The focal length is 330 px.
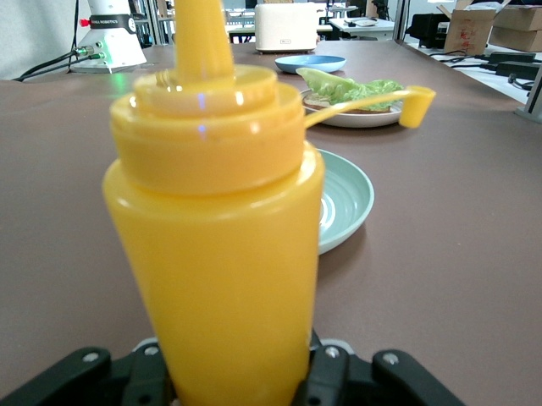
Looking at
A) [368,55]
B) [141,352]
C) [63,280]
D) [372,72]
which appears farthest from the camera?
[368,55]

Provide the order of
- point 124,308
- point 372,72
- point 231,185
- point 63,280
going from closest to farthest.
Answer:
point 231,185, point 124,308, point 63,280, point 372,72

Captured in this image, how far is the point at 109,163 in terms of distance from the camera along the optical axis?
404 mm

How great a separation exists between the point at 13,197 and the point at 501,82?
3.136ft

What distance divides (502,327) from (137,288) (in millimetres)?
230

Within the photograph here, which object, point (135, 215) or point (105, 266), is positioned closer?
point (135, 215)

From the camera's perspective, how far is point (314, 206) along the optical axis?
0.076 meters

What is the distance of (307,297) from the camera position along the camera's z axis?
0.298 feet

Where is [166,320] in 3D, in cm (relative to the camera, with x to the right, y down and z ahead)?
(-2.7, 2.9, 8.1)

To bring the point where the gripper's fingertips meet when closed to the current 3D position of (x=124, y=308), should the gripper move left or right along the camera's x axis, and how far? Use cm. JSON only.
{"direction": "left", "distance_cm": 8.5}

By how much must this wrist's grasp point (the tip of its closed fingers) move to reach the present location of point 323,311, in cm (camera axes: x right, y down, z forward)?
(4.2, 0.7, 3.8)

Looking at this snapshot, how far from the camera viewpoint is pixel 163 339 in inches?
3.51

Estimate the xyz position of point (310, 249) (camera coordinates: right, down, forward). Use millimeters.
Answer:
(9, 11, 82)

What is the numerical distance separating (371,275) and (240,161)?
18.9 cm

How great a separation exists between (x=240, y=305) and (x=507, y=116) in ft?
2.016

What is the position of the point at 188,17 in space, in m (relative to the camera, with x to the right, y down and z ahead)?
(-0.016, -0.035, 0.061)

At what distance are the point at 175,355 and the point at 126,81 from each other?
90.3cm

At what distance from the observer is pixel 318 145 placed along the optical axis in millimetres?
439

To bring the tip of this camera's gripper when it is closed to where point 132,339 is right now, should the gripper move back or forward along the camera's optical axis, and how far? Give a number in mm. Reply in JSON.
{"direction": "forward", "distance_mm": 25}

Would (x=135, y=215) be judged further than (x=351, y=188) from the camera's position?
No

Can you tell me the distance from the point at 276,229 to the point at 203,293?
22mm

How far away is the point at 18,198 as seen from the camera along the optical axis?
0.336 m

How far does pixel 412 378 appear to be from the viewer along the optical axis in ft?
0.324

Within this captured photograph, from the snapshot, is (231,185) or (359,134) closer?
(231,185)

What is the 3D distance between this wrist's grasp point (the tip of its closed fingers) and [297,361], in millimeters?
63

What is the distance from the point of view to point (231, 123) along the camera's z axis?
0.061 m

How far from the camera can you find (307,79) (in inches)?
21.60
